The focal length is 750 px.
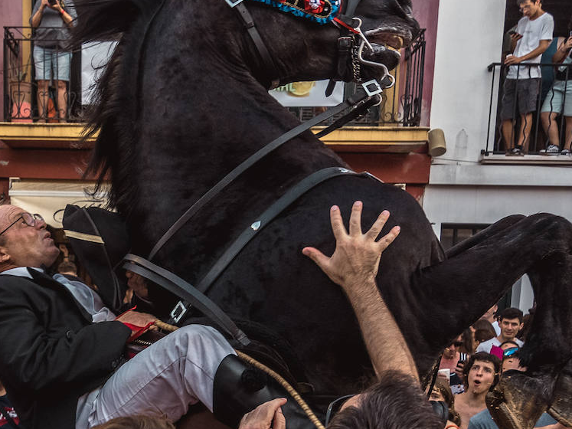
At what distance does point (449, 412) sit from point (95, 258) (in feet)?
7.93

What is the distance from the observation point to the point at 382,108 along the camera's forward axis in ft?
35.6

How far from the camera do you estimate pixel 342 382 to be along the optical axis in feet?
8.15

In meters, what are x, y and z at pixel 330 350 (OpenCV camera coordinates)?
(0.14, 0.44, 2.44)

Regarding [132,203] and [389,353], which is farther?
[132,203]

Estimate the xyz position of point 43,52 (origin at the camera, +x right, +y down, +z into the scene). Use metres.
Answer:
(-3.40, -2.27, 10.57)

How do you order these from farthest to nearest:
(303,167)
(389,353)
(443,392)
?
(443,392) > (303,167) > (389,353)

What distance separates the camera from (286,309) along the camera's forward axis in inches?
95.4

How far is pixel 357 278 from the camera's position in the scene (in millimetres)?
2301

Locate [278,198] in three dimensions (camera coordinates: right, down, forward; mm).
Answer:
(-25, -56, 2531)

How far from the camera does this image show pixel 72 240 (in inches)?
101

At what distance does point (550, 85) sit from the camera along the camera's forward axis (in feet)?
33.2

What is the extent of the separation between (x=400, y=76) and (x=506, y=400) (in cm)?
856

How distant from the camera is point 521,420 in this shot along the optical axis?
259 centimetres

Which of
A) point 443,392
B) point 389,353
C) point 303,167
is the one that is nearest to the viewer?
point 389,353

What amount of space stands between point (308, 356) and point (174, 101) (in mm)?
988

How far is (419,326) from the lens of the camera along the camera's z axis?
250 centimetres

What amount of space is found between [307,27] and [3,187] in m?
9.40

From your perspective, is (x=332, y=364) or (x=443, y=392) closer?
(x=332, y=364)

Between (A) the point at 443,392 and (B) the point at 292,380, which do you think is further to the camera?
(A) the point at 443,392

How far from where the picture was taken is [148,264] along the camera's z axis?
249 centimetres

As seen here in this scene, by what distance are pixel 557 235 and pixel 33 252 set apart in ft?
6.38

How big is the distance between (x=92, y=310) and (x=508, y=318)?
5594 mm
